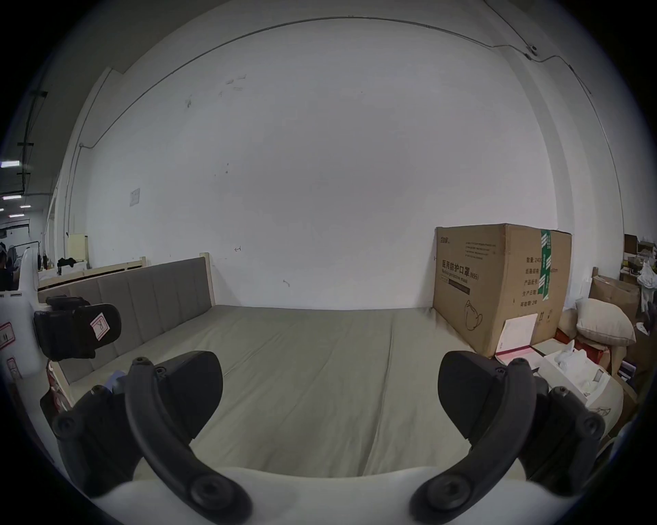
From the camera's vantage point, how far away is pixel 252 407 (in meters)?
0.399

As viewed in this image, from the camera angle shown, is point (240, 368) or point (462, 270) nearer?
point (240, 368)

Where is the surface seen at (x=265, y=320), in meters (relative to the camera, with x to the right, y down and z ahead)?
(-0.345, 0.319, 1.001)

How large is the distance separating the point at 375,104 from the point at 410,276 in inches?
45.22

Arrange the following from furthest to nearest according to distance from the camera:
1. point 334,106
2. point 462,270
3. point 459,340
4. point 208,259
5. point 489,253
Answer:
point 208,259
point 334,106
point 462,270
point 459,340
point 489,253

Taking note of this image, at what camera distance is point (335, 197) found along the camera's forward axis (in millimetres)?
1091

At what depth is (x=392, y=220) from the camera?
107.5 centimetres

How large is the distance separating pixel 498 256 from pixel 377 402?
60.9cm

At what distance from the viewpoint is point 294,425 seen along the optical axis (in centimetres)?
35.4

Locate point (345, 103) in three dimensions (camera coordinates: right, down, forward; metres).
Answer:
(0.114, -1.048, 0.993)

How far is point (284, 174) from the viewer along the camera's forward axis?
110.2cm

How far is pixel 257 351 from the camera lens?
2.261 feet

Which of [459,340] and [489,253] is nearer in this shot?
[489,253]

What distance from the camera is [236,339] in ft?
2.539

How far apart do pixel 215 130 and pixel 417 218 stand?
158.5 centimetres

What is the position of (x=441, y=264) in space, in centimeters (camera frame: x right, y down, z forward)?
(65.0, 1.1, 99.6)

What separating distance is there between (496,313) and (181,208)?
198.1 centimetres

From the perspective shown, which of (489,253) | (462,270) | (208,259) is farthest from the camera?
(208,259)

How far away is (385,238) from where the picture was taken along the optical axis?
109.3cm

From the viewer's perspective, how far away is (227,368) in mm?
556

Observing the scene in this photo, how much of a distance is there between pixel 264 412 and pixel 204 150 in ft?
5.406

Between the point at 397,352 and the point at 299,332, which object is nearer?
the point at 397,352

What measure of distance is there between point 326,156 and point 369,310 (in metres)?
0.970
